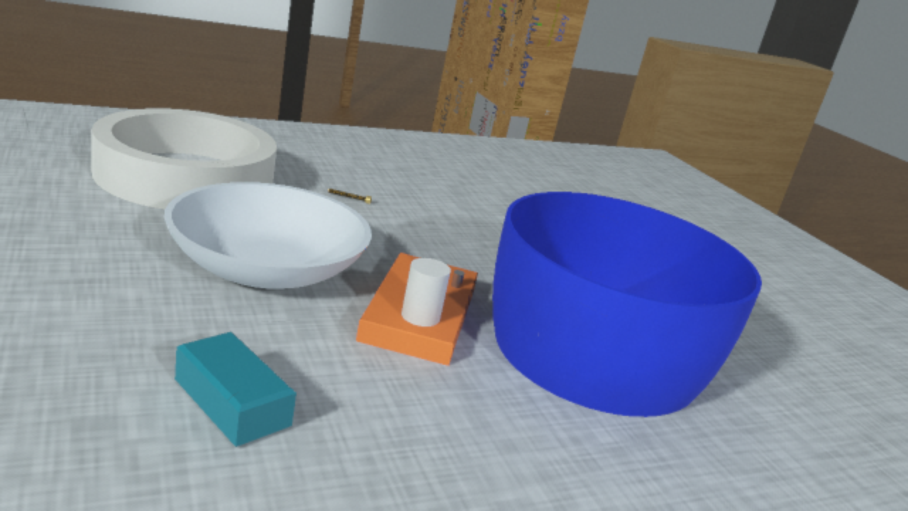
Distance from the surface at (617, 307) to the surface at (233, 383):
133 millimeters
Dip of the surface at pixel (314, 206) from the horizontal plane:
61°
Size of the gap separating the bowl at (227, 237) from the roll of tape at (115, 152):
17 millimeters
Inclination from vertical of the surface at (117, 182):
0°
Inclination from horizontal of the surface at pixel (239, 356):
0°
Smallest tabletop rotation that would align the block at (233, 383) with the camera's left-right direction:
46°
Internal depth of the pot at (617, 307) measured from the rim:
48 millimeters
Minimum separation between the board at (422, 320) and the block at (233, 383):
52 millimeters
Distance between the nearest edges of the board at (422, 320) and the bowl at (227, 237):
15 millimeters
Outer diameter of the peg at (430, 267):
16 millimeters
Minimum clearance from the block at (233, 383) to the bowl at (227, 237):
38 millimeters
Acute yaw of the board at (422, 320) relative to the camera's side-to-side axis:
80°
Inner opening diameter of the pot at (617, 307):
103 millimeters
